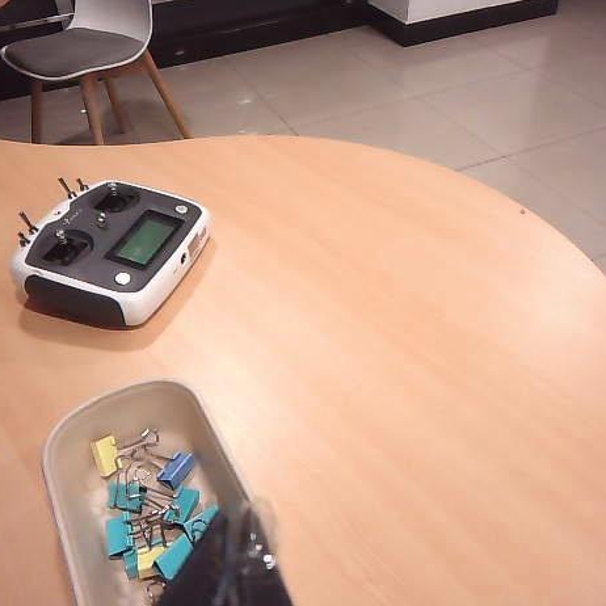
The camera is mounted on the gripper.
Would cropping away the right half of this picture keep the part of the beige tray at (x=165, y=405) in view?
yes
As seen from the camera, a string stretched from the stray yellow clip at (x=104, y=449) to the gripper would run in which direction, left or right?
right
To move the beige tray at (x=165, y=405) off the picture by the shortest route, should it be slid right or left?
left
If I poke the stray yellow clip on its left side, will it slide toward the centre of the photo?
yes
